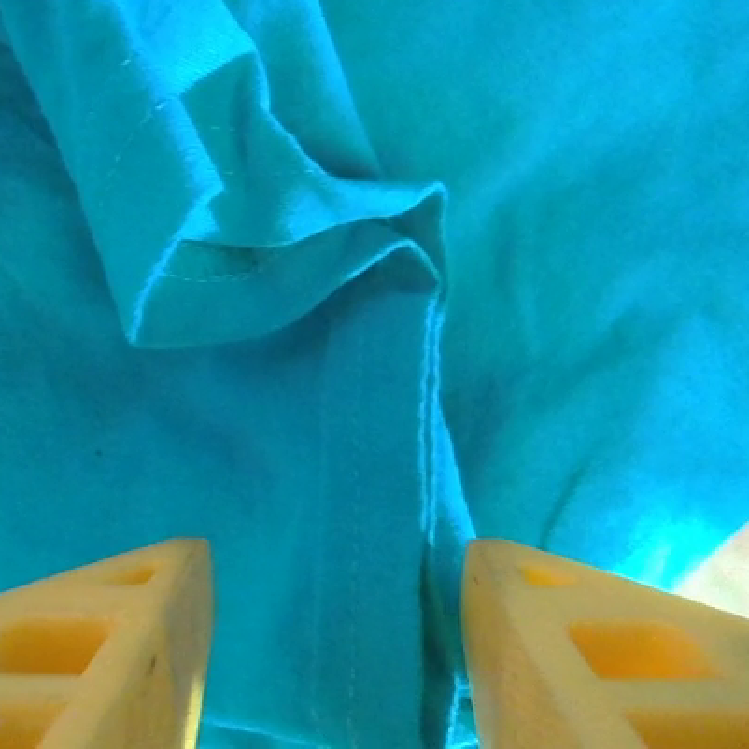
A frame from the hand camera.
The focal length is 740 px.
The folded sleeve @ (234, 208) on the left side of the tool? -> yes
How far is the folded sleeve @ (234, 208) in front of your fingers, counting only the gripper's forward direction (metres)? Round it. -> 0.03
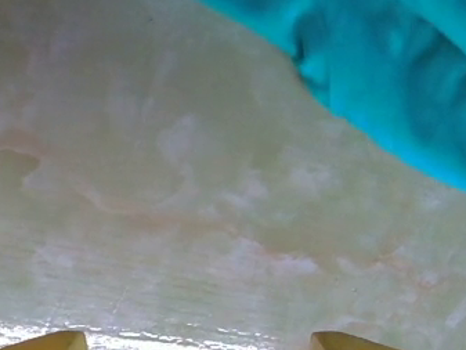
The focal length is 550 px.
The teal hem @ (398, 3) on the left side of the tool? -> no
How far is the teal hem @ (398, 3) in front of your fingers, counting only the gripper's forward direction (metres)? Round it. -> 0.10
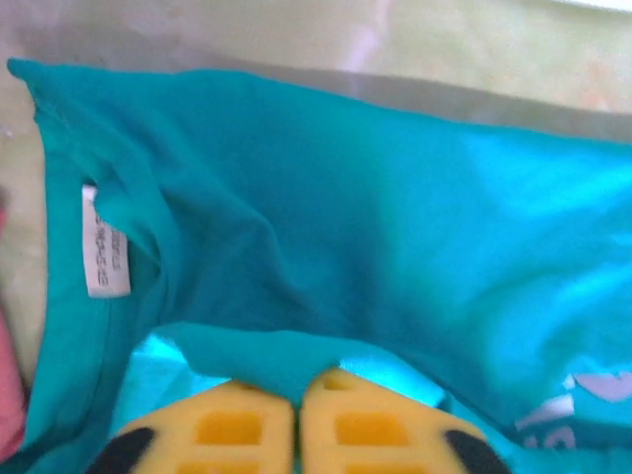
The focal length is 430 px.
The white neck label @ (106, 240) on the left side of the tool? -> yes
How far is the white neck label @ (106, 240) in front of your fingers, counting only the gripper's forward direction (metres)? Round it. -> 0.07
